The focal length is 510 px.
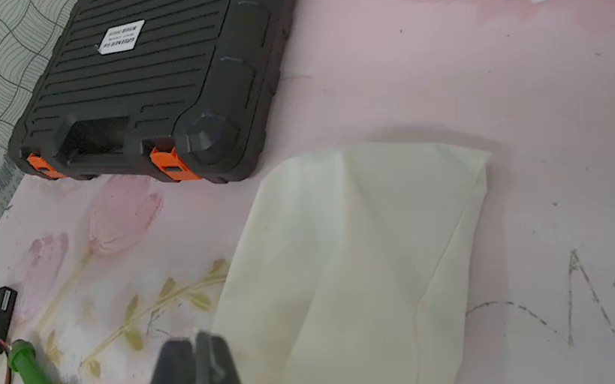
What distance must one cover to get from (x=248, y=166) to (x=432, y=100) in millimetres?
166

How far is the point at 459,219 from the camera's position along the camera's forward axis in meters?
0.375

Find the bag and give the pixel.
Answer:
[354,265]

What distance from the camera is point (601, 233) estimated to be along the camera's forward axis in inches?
14.26

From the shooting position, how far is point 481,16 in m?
0.455

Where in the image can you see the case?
(159,62)

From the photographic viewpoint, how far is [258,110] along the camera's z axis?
0.482 meters

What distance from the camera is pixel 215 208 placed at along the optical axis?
0.504 meters

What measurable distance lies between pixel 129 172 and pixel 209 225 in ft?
0.369

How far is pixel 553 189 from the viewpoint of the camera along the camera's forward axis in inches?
15.05

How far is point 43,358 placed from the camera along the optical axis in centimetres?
52.8

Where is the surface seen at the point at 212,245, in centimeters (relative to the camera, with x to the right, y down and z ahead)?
(-9.2, 4.5, 48.6)

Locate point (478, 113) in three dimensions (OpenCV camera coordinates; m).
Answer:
(0.126, -0.060, 0.424)

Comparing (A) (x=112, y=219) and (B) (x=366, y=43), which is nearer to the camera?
(B) (x=366, y=43)

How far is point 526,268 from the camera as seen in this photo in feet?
1.221

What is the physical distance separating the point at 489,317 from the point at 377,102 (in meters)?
0.180

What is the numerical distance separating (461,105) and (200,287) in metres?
0.265
